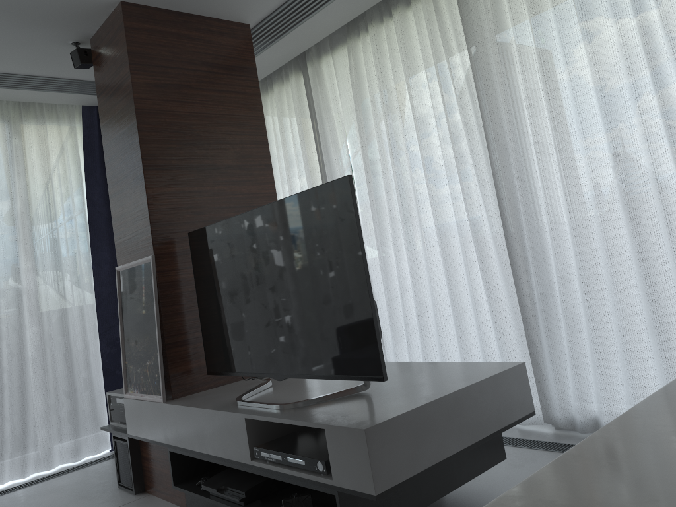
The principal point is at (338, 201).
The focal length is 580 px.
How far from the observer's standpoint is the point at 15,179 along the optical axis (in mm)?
4079

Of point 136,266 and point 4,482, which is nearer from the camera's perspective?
point 136,266

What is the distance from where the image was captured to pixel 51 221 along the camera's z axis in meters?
4.15

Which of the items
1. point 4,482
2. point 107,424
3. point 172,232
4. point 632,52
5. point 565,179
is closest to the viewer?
point 632,52

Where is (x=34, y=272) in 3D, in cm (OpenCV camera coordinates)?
(-211, 49, 405)

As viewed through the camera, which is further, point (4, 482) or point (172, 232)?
point (4, 482)

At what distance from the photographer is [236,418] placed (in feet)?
7.37

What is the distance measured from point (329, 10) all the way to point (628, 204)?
6.72ft

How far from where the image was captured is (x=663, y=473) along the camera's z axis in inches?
18.3

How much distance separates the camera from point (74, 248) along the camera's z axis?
167 inches

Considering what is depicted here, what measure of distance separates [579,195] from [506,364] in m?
0.96

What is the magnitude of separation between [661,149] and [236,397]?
2142 millimetres

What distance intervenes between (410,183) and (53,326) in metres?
2.69

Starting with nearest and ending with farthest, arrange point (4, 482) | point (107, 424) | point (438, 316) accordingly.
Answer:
point (438, 316), point (4, 482), point (107, 424)

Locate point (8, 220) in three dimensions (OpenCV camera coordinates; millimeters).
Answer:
(-2261, 128, 4006)

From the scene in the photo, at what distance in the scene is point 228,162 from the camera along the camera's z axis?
3.27 metres

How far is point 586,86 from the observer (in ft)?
9.04

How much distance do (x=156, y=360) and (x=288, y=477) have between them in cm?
111

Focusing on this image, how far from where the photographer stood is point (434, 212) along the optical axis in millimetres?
3412

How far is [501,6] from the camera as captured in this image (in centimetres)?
305

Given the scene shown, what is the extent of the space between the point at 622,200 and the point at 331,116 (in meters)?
2.11

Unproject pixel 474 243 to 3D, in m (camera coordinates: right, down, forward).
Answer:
(0.75, 0.23, 3.21)
